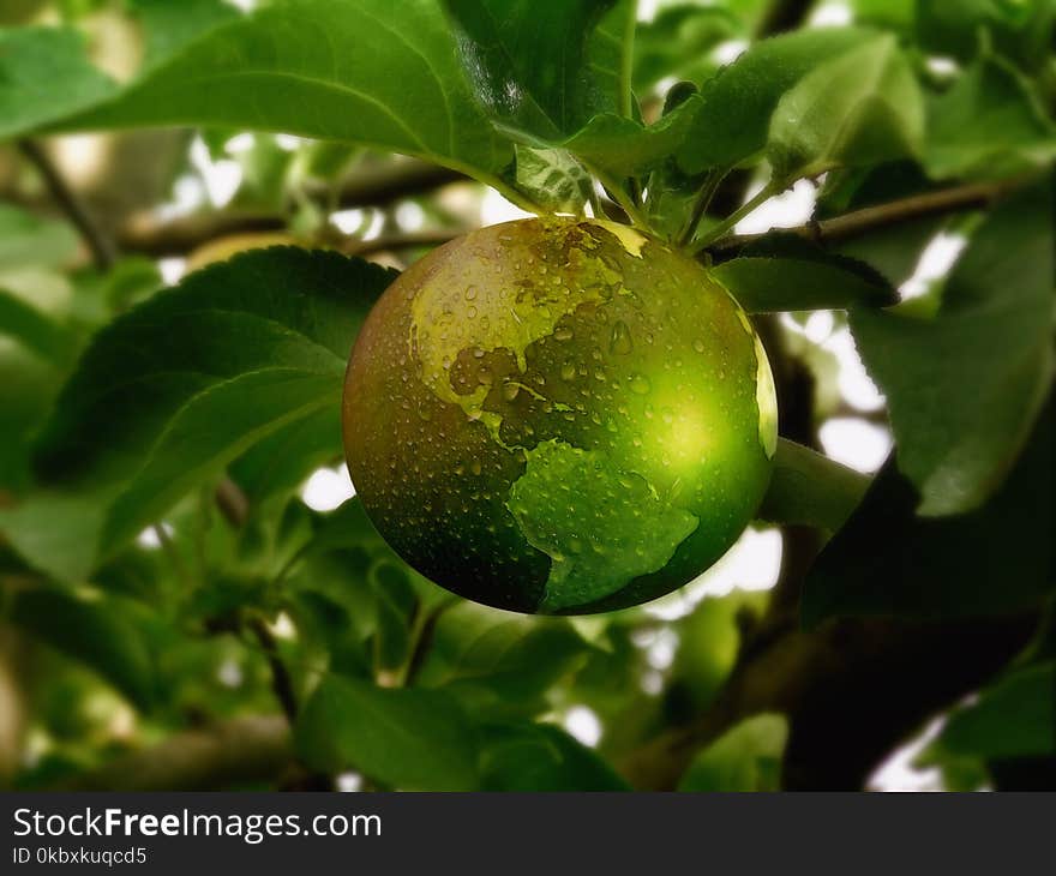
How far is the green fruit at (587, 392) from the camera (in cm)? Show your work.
Opposite edges: (342, 414), (778, 414)
True size ≈ 6.4 cm
Size in the image = 778 − 342 = 436 px
Focal length ≈ 3290 px
Depth = focal length × true size / size in the image = 3290 × 6.4 / 436 = 48.3 cm
